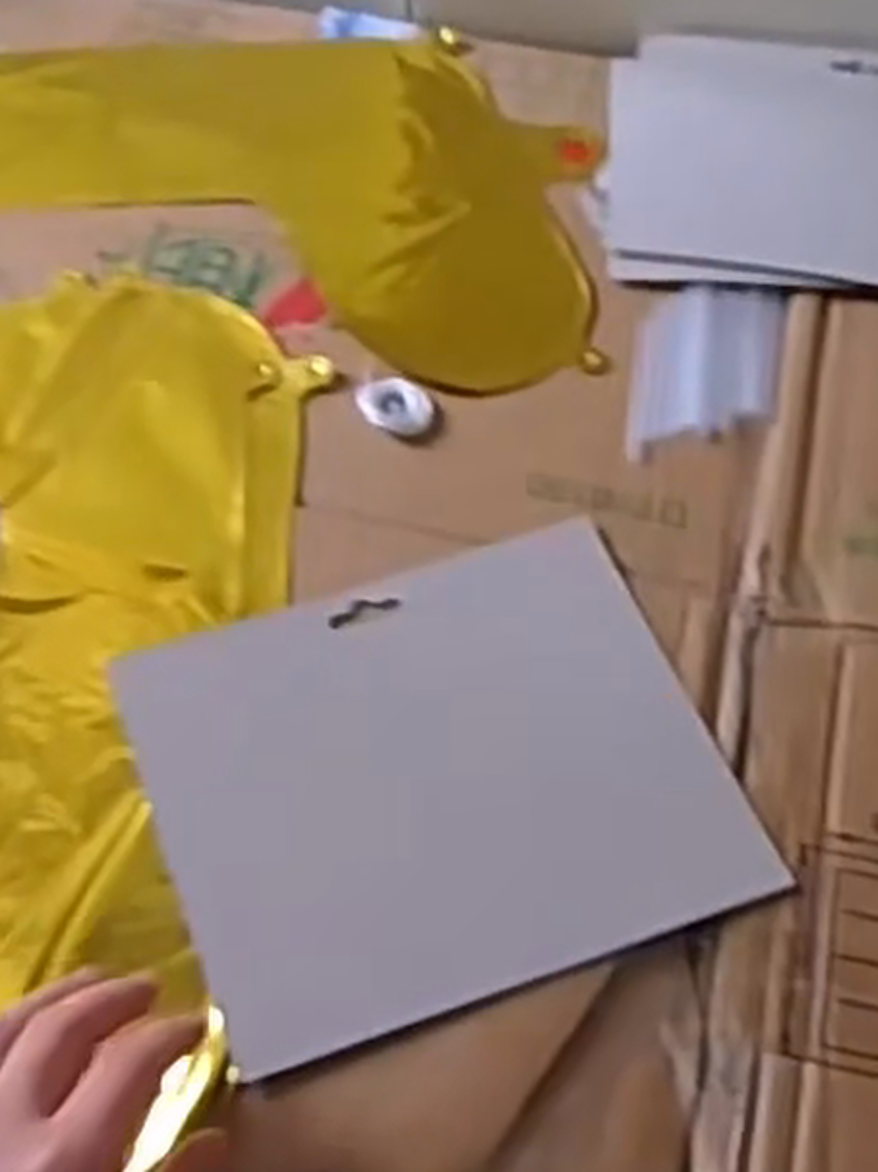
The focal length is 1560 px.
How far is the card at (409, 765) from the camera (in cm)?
54.6
